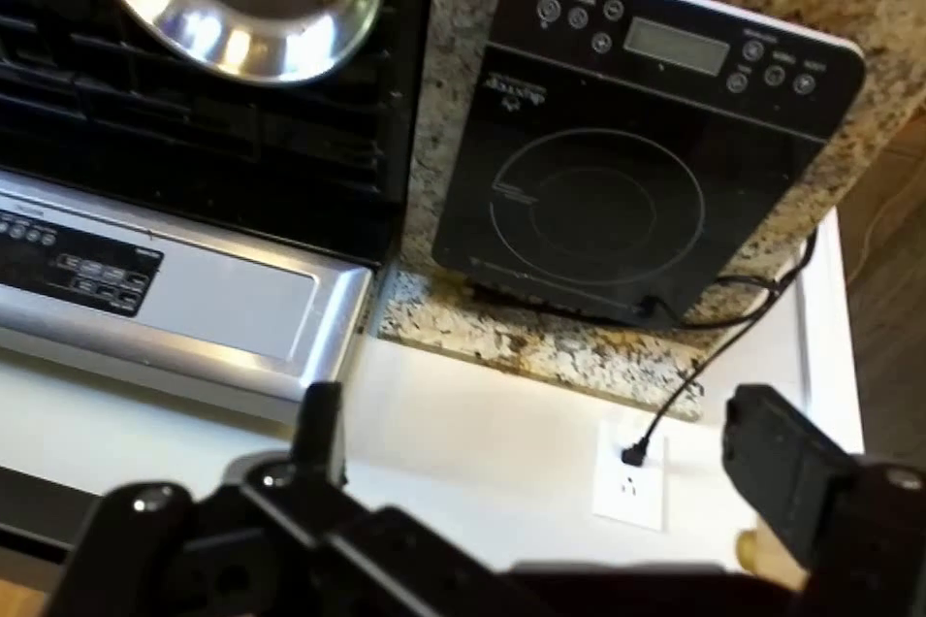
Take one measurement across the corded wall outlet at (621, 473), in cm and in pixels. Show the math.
True size ≈ 8.4 cm
Edges: (595, 472), (664, 476)
Apparent size = √((664 − 595)² + (476 − 472)²) = 69 px
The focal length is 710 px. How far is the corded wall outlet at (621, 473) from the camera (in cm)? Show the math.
Depth = focal length × true size ÷ apparent size = 710 × 8.4 ÷ 69 = 86.4 cm
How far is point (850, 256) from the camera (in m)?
1.978
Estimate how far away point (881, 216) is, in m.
1.847
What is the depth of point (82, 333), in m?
0.729
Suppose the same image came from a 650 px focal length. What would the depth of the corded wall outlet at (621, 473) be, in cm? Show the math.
Depth = focal length × true size ÷ apparent size = 650 × 8.4 ÷ 69 = 79.1 cm
